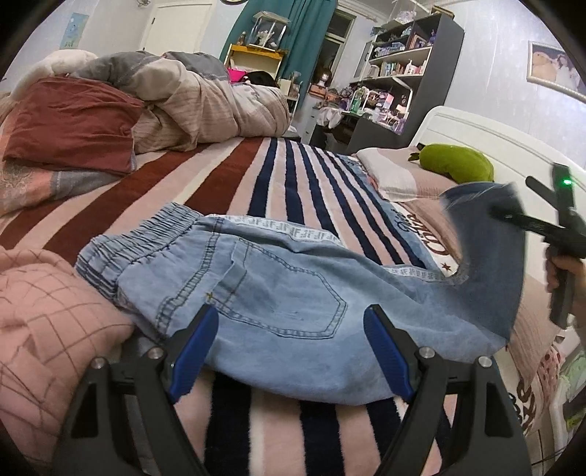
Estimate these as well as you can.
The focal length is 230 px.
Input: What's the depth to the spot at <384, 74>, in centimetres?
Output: 157.5 centimetres
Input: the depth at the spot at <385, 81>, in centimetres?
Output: 153.7 centimetres
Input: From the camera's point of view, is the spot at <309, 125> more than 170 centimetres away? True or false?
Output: True
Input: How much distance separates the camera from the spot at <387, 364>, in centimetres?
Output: 8.0 centimetres
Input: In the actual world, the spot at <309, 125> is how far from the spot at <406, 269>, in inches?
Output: 107.7 inches
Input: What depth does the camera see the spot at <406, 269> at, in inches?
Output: 13.4 inches
